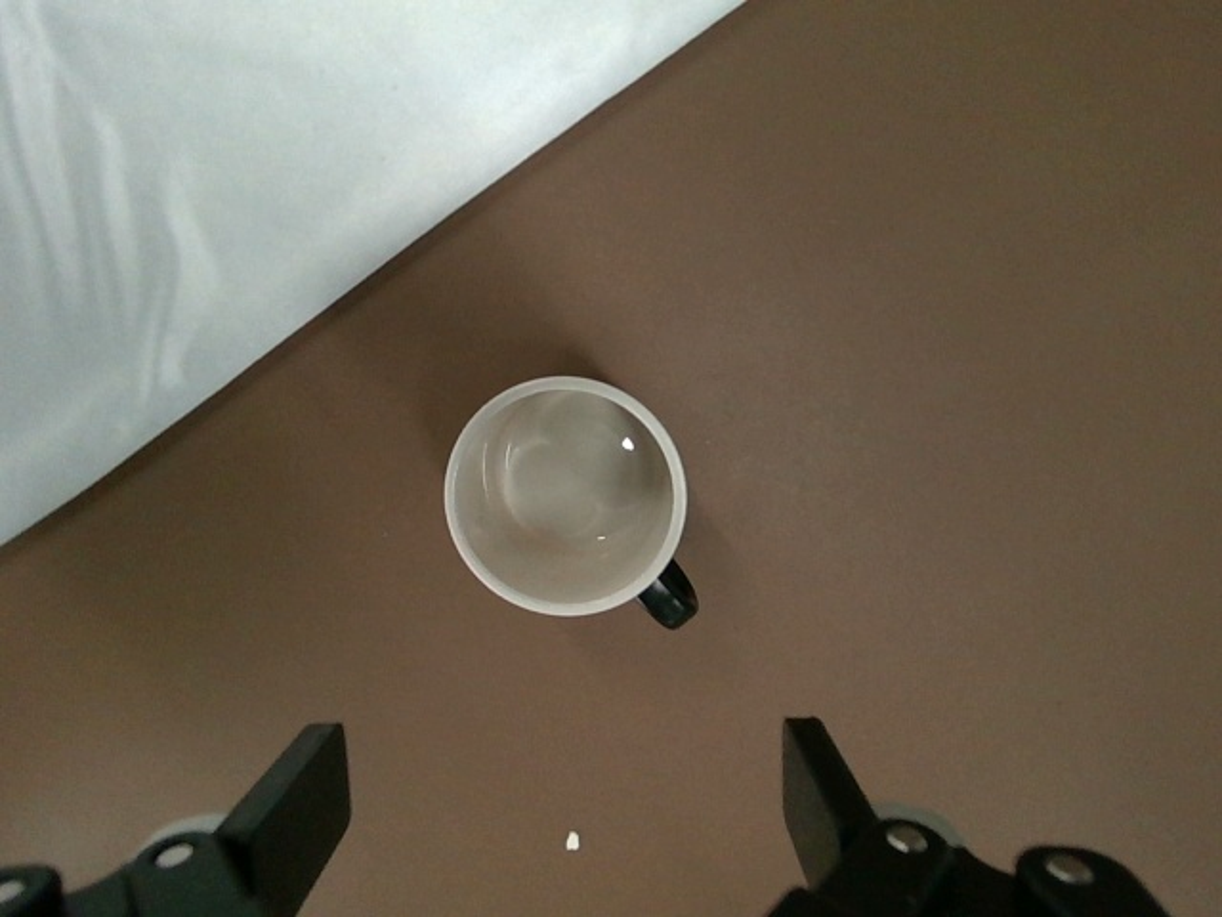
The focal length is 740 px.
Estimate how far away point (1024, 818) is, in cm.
38.7
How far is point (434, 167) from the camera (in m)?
0.35
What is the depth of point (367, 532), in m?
0.38
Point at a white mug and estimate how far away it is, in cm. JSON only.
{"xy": [564, 497], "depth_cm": 37.2}
